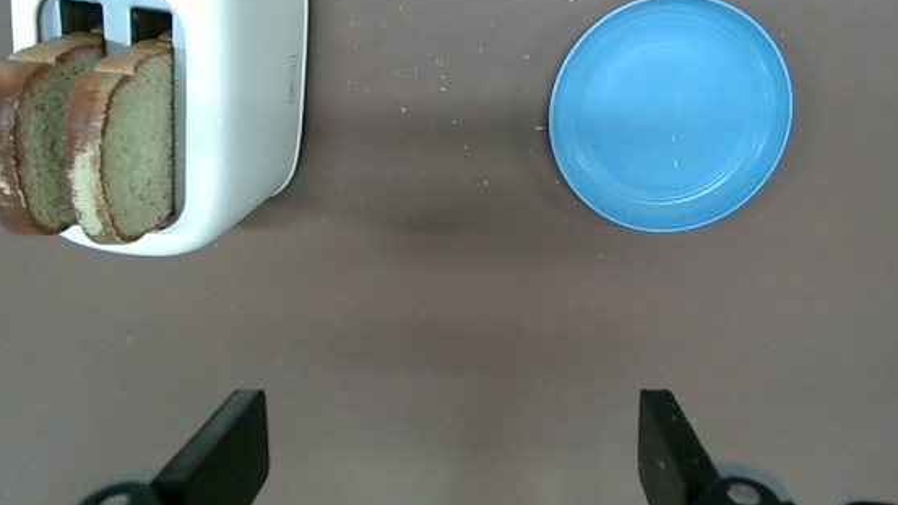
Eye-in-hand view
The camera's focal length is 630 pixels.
**Question:** If this photo were cropped to just its right half, would most of the plate located at x=673, y=96 survive the crop?
**Answer:** yes

**Question:** Suppose the plate located at x=673, y=96 gets bumped leftward in the photo. Does that move it toward the centre?
**Answer:** yes

